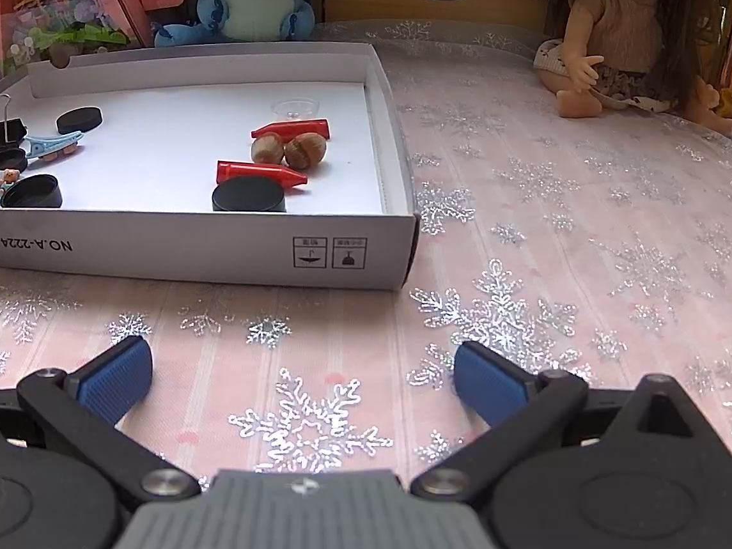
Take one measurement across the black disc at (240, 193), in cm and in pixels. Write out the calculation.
Real size ~ 3.3 cm
Edge pixels: (213, 193), (284, 193)
Size in the image = 284 - 213 = 71 px
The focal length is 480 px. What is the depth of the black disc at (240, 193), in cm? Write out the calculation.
Distance = focal length * real size / size in the image = 480 * 3.3 / 71 = 22.3 cm
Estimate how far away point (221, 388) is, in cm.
14.6
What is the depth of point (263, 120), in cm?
30.1
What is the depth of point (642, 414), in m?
0.066
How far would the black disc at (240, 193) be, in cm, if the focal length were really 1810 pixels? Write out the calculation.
Distance = focal length * real size / size in the image = 1810 * 3.3 / 71 = 84.1 cm
